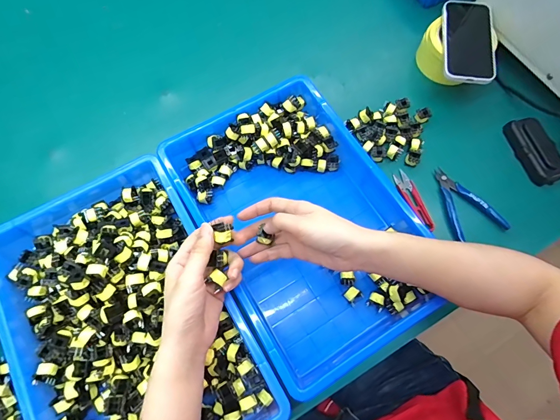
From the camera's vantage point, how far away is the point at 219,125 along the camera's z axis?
0.48 m

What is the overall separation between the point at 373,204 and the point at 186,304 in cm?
30.0

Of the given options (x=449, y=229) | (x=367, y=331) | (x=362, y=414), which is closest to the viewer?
(x=367, y=331)

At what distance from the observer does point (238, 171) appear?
502 millimetres

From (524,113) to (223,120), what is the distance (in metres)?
0.47

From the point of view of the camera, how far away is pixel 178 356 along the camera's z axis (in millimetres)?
300

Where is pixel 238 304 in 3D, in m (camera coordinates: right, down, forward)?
(-0.048, 0.109, 0.383)

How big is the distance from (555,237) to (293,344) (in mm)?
591

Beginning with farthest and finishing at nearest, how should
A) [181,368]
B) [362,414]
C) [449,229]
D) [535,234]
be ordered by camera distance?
[535,234] > [362,414] > [449,229] > [181,368]

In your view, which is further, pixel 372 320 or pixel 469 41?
pixel 469 41

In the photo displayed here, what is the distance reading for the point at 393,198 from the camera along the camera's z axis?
429 millimetres

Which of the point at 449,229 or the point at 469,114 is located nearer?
the point at 449,229

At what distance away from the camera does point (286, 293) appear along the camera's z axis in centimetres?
44.6

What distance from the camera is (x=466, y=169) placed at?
70.2cm

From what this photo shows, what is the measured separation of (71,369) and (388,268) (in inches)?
13.96

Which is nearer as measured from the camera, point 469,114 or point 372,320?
point 372,320

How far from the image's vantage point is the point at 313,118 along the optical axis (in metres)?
0.49

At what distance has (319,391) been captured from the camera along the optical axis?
35.3cm

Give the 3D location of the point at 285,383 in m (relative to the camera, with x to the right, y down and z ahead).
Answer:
(0.006, 0.185, 0.354)

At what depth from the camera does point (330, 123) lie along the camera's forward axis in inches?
18.81

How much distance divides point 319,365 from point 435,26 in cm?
52.4

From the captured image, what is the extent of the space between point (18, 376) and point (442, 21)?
2.382 feet

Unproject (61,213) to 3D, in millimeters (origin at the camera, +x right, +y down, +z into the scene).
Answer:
(-297, 5, 451)
